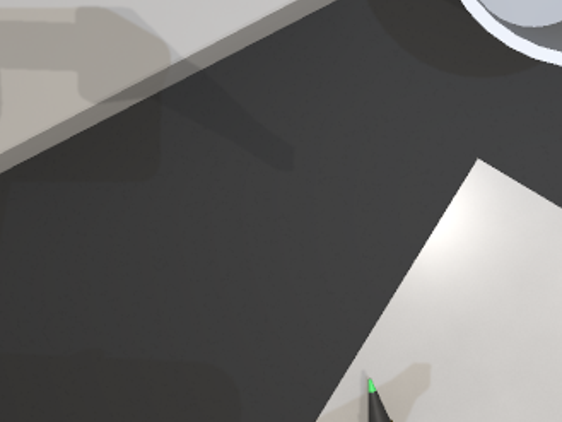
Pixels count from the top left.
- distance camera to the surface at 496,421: 26.9 cm
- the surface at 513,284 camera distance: 25.9 cm
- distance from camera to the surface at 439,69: 25.1 cm
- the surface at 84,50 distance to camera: 22.8 cm
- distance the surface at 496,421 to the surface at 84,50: 19.2 cm
